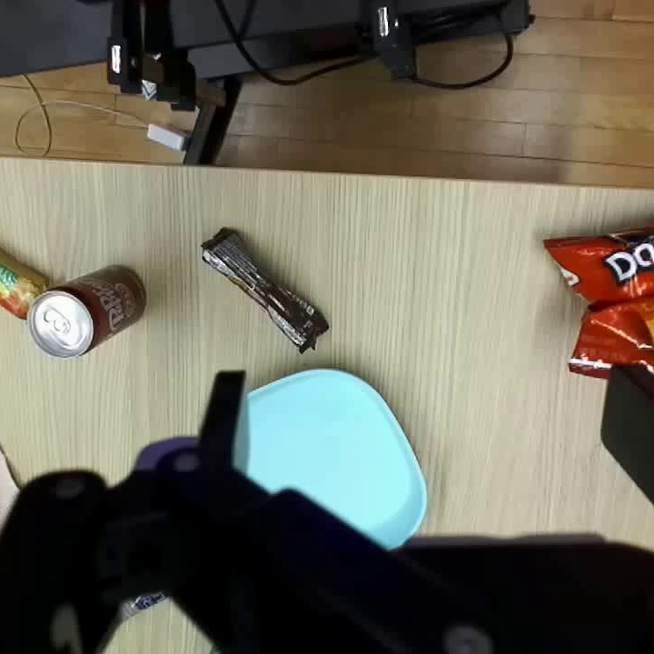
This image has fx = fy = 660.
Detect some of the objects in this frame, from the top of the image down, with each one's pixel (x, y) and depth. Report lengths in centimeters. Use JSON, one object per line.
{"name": "white power adapter", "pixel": [176, 140], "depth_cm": 123.9}
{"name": "brown soda can", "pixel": [70, 319], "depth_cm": 50.5}
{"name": "black snack bar", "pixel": [302, 322], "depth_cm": 55.7}
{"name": "light blue plate", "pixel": [328, 436], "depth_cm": 60.6}

